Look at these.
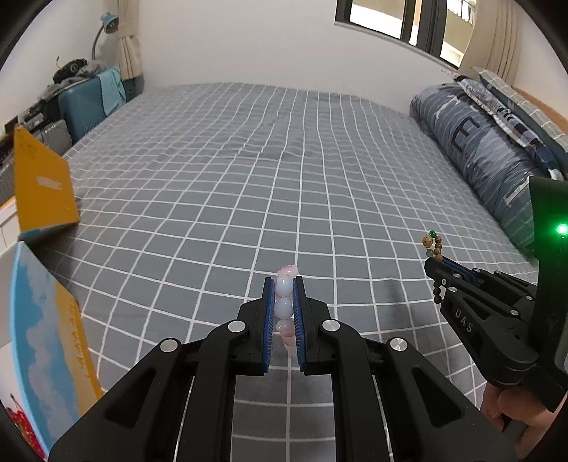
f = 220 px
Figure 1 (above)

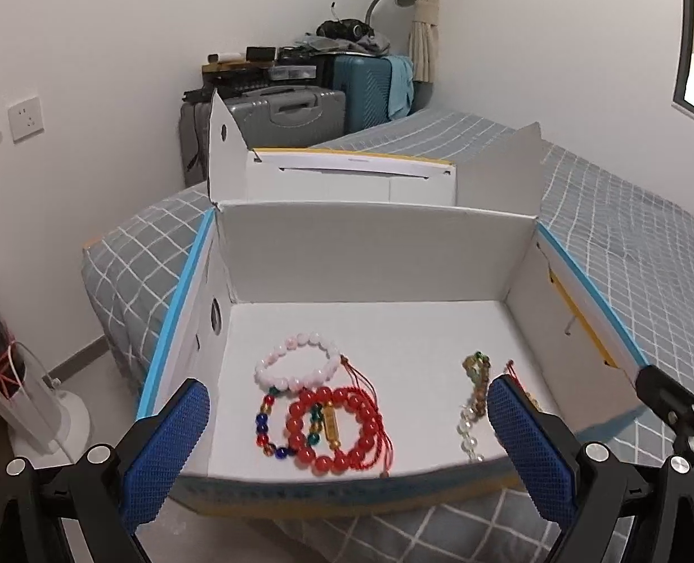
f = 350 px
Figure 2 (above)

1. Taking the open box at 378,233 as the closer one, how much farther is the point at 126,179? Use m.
approx. 0.449m
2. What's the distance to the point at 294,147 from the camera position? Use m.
approx. 0.888m
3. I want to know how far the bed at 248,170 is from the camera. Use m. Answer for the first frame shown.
approx. 0.425m
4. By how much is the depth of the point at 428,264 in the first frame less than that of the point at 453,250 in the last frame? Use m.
0.174m
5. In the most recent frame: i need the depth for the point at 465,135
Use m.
approx. 1.053m
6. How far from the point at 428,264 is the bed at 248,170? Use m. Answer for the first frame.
approx. 0.361m
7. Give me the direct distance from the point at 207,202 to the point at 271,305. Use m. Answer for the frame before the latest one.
approx. 0.285m
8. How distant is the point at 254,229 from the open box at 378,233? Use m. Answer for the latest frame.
approx. 0.116m
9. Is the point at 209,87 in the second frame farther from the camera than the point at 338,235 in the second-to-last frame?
yes
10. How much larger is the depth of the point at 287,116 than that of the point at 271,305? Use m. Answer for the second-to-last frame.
approx. 0.596m
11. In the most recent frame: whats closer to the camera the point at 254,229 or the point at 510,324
the point at 254,229
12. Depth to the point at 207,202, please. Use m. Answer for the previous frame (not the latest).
approx. 0.339m
